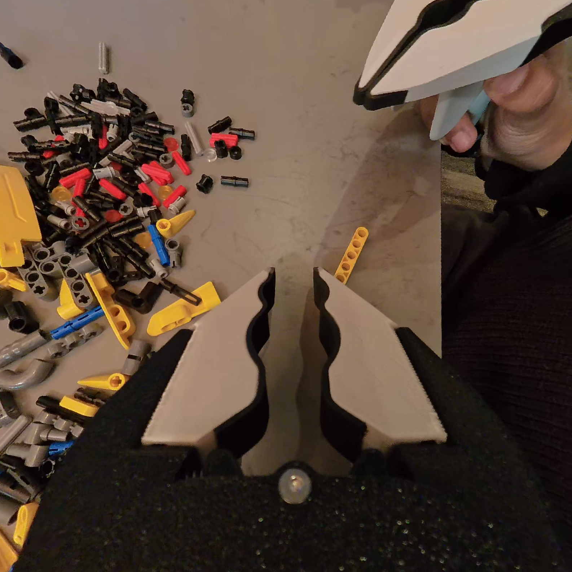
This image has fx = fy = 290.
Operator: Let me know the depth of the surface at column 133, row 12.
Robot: Somewhere near 22.1 cm.
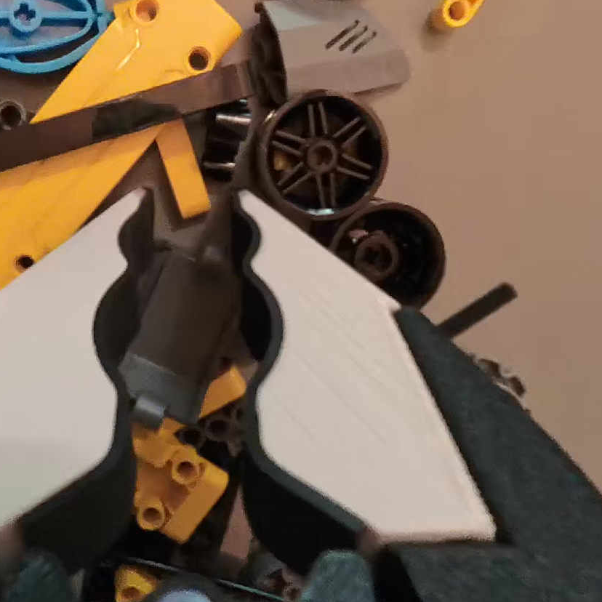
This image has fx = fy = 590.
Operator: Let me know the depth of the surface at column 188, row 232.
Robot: Somewhere near 15.3 cm.
